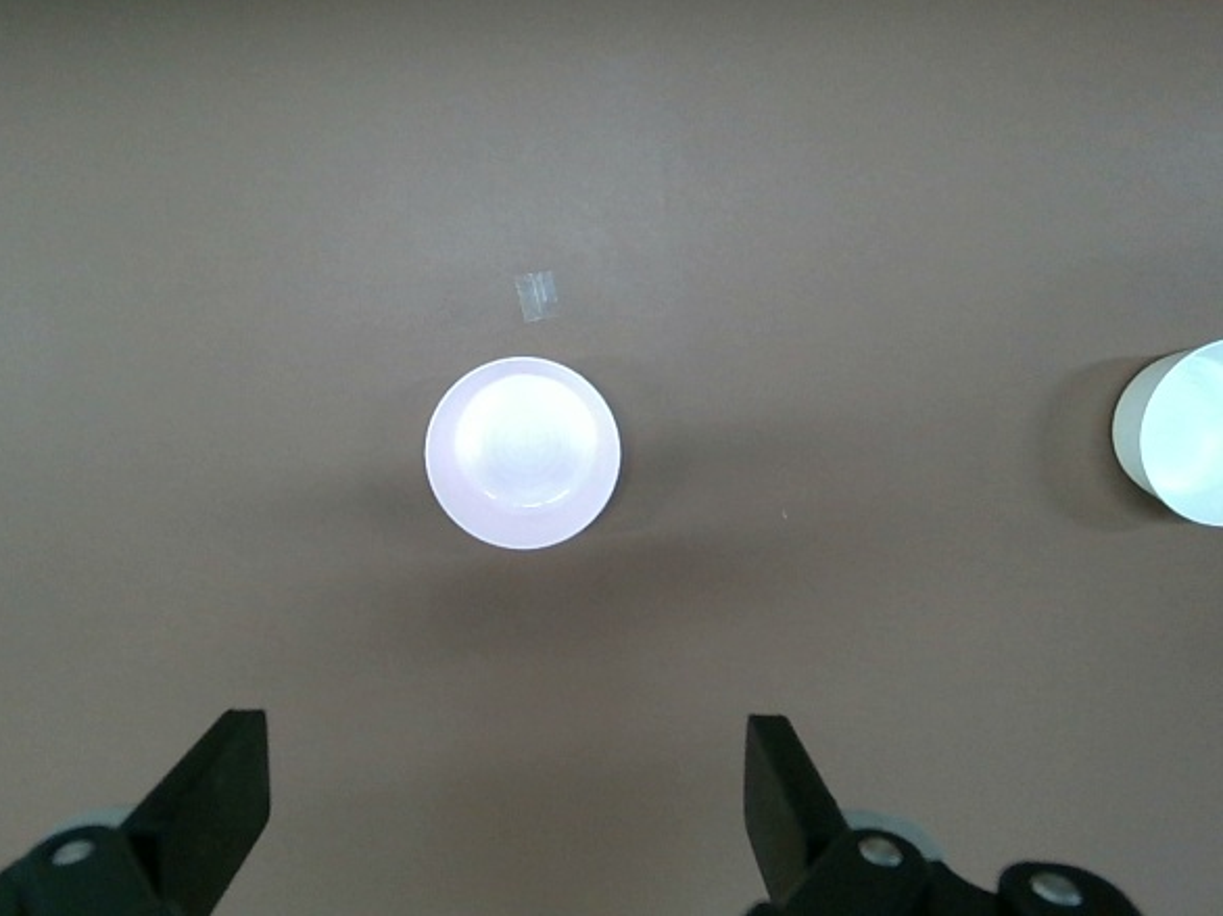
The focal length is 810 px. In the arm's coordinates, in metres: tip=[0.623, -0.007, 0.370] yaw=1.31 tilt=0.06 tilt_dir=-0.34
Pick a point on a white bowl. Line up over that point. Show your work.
White bowl: at (520, 437)
Where the gripper would land: (548, 436)
Gap right in the picture ≈ -0.019 m
Gap up in the picture ≈ 0.000 m
Picture right, in the arm's axes = (cos(yaw), sin(yaw)) = (cos(1.31), sin(1.31)) = (0.258, 0.966)
Picture up, in the arm's axes = (-sin(yaw), cos(yaw)) = (-0.966, 0.258)
Move = gap right × picture right + gap up × picture up = -0.019 × (0.258, 0.966) + 0.000 × (-0.966, 0.258) = (-0.005, -0.018) m
Target = tip + move = (0.623, -0.007) + (-0.005, -0.018) = (0.618, -0.025) m
Distance to move = √((-0.005)² + (-0.018)²) = 0.019 m
Lined up before moving (within 0.02 m)? 0.019 < 0.02, so yes
